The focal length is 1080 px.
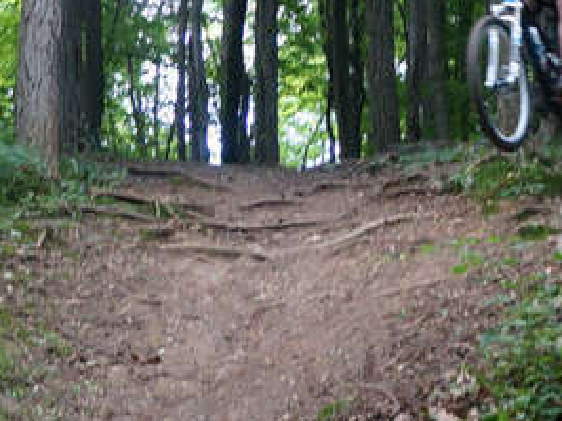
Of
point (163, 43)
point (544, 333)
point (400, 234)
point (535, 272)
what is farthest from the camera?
point (163, 43)

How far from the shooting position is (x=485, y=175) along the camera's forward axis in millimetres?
11130

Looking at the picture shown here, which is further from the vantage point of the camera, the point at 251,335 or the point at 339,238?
the point at 339,238

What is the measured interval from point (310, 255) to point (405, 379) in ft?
12.9

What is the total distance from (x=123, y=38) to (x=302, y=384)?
79.3 feet

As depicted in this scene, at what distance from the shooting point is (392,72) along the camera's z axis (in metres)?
18.6

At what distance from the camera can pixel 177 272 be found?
34.6 feet

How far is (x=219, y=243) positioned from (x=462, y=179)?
8.76 feet

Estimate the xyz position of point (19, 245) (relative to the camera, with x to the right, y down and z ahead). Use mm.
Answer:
(-2392, 316, 10032)

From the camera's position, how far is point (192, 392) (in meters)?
7.99

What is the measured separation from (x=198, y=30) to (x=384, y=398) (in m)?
13.5

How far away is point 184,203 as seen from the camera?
41.7 ft

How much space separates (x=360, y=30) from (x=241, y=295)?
17.0 meters

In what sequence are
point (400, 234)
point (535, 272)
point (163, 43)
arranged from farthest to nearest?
1. point (163, 43)
2. point (400, 234)
3. point (535, 272)

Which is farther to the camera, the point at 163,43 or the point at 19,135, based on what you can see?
the point at 163,43

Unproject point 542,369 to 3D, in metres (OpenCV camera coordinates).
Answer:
(1.52, 0.92, 6.22)

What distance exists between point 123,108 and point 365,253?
27.5m

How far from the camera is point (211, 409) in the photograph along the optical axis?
7.59 meters

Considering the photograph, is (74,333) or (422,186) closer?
(74,333)

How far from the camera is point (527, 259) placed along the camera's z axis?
838 cm

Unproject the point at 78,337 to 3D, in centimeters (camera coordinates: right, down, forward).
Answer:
(-160, 101, 869)

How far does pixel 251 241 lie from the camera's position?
38.3 feet

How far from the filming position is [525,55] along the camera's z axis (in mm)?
8153
